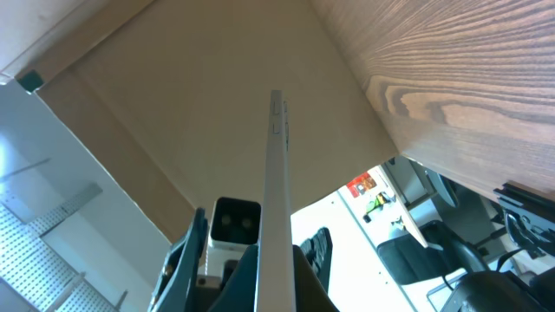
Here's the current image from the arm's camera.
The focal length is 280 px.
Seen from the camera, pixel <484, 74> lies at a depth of 0.29 metres.
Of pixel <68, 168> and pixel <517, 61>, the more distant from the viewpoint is pixel <68, 168>.
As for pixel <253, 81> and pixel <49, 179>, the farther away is pixel <49, 179>.
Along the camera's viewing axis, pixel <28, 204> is 1.95 metres out.
